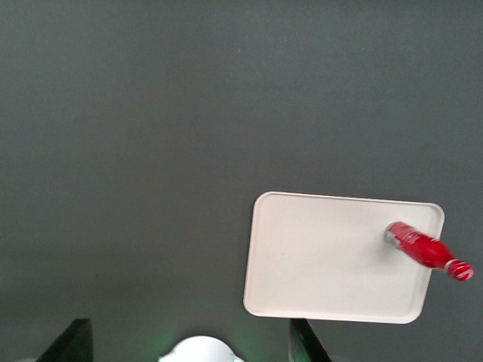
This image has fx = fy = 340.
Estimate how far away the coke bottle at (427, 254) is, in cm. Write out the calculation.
Physical size ≈ 4.8 cm
Opposite edges: (423, 265), (435, 239)
Apparent size = √((435 - 423)² + (265 - 239)²) = 29 px
Distance = focal length × physical size / apparent size = 340 × 4.8 / 29 = 56.3 cm
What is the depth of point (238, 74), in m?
0.59
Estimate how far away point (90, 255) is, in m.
0.67
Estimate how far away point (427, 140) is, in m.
0.63
